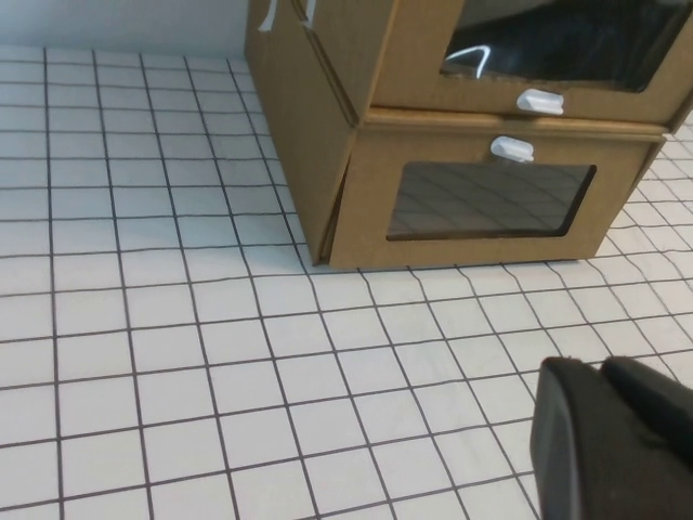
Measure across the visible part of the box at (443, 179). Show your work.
True span ≈ 34.0 cm
Endpoints: (268, 121), (604, 233)
Apparent span = √((604 - 268)² + (233 - 121)²) = 354 px
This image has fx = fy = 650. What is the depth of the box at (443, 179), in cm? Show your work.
Distance from the camera = focal length × true span / apparent span = 650 × 34.0 / 354 = 62.4 cm
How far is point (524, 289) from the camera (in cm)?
59.1
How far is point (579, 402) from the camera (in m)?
0.10
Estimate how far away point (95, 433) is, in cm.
40.5
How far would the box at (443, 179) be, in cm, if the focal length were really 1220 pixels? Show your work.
Distance from the camera = focal length × true span / apparent span = 1220 × 34.0 / 354 = 117.2 cm
